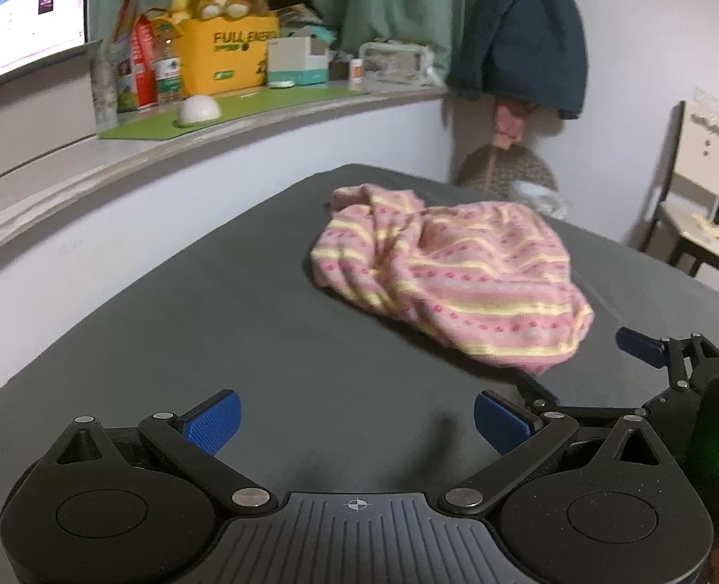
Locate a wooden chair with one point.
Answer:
(698, 212)

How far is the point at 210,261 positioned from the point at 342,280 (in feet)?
0.580

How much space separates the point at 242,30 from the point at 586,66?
1.195m

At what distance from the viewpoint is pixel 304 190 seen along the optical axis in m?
0.612

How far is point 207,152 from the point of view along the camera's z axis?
1.532 feet

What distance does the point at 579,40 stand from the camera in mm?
866

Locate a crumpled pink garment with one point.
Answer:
[450, 275]

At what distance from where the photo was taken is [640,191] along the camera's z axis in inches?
48.55

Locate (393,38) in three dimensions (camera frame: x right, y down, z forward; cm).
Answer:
(13.7, -97.5, 110.9)

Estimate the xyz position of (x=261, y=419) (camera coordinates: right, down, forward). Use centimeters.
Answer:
(-7.4, 9.6, 25.0)

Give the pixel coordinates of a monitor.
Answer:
(23,27)

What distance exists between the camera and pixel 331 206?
0.546 metres

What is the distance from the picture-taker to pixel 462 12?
98.5cm

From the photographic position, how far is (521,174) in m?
1.491

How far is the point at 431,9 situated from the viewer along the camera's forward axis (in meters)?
0.972

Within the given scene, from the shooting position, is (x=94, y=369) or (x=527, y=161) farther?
(x=527, y=161)

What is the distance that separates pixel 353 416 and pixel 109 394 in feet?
0.704

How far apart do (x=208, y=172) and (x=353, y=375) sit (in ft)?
1.267

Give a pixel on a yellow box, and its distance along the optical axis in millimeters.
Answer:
(224, 61), 789 millimeters

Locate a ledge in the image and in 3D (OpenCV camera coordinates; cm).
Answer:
(212, 129), at (-20.9, -23.5, 44.2)

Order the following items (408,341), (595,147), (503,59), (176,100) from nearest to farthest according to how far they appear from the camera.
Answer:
(408,341) < (176,100) < (503,59) < (595,147)
